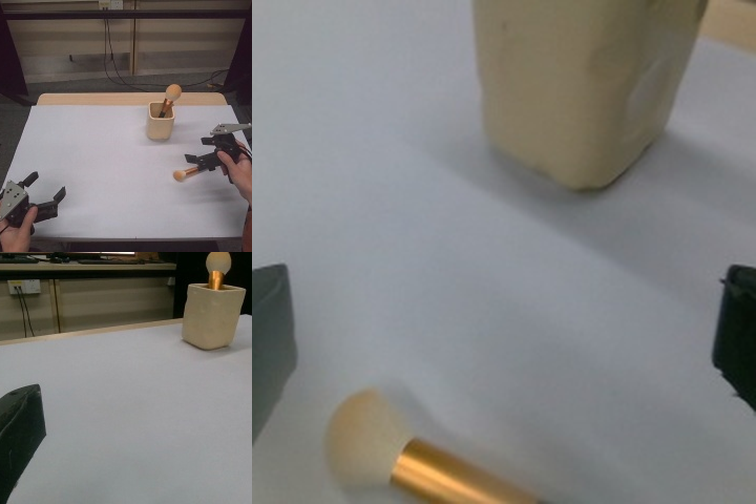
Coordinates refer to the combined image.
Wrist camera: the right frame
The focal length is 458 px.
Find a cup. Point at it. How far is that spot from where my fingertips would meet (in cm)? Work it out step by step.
Where the fingertips would meet: pixel (499, 277), depth ≈ 11.2 cm
Cup: pixel (587, 84), depth ≈ 17.6 cm
Forward = object depth - fingertip depth = 17.6 - 11.2 = 6.4 cm
Right of the fingertips ≈ 3.9 cm
Down from the fingertips ≈ -7.1 cm
Straight-line distance = √(forward² + right² + down²) = √(6.4² + 3.9² + (-7.1)²) = 10.3 cm
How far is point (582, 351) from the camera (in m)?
0.184
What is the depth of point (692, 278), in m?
0.199
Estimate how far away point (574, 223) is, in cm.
22.3
